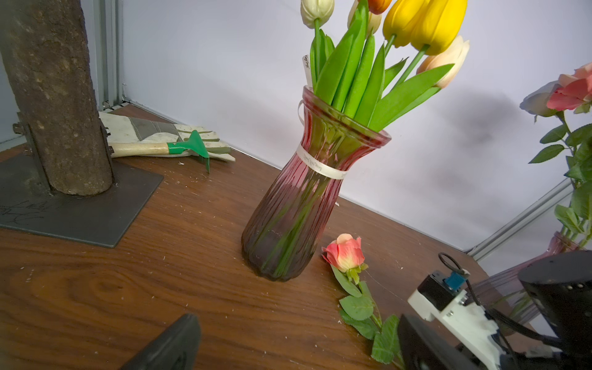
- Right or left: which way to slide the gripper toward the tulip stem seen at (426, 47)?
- Right
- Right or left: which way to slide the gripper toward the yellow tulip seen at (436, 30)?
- Right
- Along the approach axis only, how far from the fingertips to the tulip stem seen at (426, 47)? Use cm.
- Around 15.1 cm
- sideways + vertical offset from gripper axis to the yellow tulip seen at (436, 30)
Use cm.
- Right 11.3 cm and up 12.7 cm
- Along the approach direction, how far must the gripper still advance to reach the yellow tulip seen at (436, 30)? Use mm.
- Around 144 mm
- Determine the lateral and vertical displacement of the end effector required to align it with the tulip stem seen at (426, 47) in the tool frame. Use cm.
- Right 11.1 cm and up 11.8 cm
